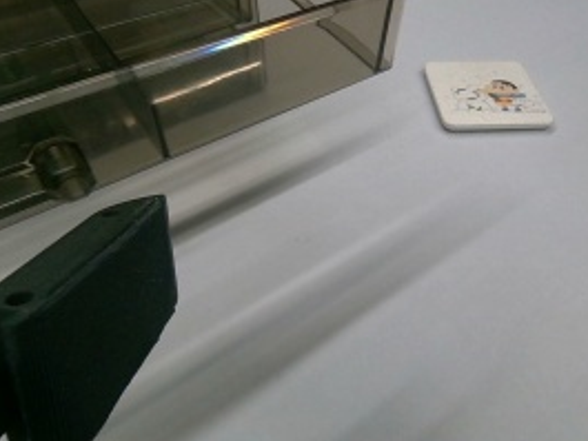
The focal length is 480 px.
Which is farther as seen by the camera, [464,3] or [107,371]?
[464,3]

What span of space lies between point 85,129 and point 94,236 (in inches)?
1.61

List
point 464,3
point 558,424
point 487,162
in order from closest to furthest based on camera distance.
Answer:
point 558,424 → point 487,162 → point 464,3

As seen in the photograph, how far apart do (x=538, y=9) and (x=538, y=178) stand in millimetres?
175

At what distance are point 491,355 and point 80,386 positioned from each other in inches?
5.00

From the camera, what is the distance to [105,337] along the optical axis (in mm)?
77

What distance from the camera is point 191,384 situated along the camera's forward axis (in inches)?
6.13

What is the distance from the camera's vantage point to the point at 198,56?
11.6cm

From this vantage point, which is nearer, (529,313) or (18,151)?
(18,151)

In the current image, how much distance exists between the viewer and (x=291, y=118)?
23.9cm

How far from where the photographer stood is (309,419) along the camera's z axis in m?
0.14

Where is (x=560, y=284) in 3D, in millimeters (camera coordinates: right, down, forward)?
(100, 24, 169)

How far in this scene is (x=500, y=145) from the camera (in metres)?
0.22

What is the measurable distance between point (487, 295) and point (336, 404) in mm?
67

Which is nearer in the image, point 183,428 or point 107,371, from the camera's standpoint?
point 107,371

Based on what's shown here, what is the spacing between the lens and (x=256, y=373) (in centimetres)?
15.6

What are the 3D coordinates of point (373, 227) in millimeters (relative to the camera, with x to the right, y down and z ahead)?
(33, 3, 192)

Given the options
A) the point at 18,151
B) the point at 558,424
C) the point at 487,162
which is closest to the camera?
the point at 18,151

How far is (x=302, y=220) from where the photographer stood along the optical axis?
196mm

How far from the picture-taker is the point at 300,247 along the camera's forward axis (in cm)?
18.7

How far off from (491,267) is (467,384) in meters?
0.05

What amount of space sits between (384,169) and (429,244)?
0.147 feet

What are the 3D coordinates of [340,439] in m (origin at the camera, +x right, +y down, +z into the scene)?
(0.014, 0.064, 0.141)
